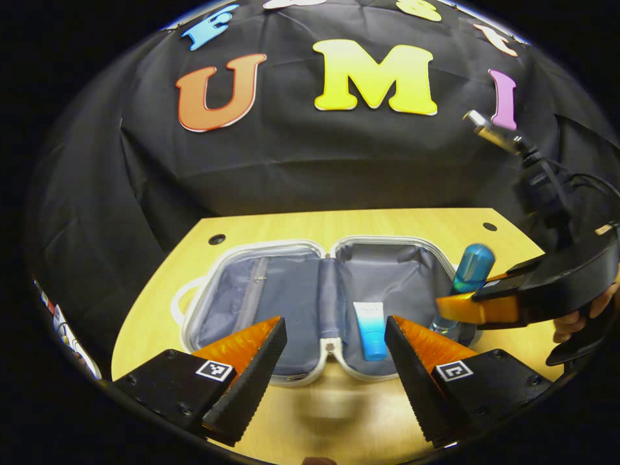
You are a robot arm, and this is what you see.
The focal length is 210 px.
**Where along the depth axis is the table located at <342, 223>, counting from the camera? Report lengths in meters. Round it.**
0.58 m.

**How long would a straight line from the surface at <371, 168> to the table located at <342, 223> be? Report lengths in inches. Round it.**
8 in.

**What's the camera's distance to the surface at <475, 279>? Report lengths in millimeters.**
151 mm.

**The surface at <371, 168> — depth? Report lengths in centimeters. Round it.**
54 cm.

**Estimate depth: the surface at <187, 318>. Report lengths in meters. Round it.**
0.24 m.

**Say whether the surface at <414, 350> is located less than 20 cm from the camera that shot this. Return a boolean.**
True

